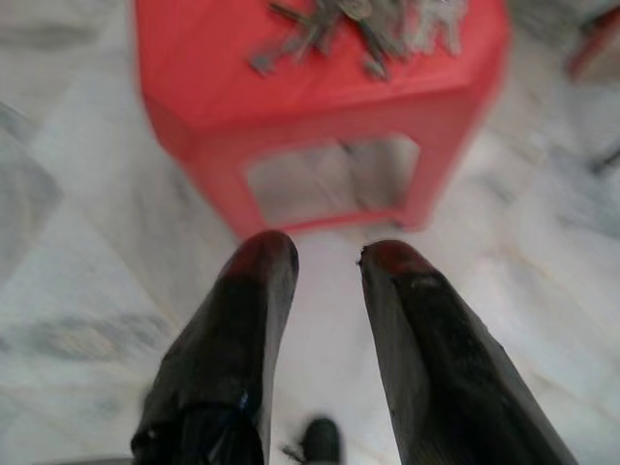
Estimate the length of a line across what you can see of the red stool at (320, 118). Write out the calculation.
Real span ≈ 23.5 cm
Opposite edges: (150, 118), (480, 118)
Span in pixels = 480 - 150 = 330 px
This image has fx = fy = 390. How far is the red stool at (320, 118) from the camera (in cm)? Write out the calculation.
Distance = focal length · real span / span in pixels = 390 · 23.5 / 330 = 27.8 cm
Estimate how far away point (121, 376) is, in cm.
67.8
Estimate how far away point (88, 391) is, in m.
0.68
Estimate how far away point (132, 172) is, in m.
0.76
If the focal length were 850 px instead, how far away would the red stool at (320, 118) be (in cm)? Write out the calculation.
Distance = focal length · real span / span in pixels = 850 · 23.5 / 330 = 60.5 cm
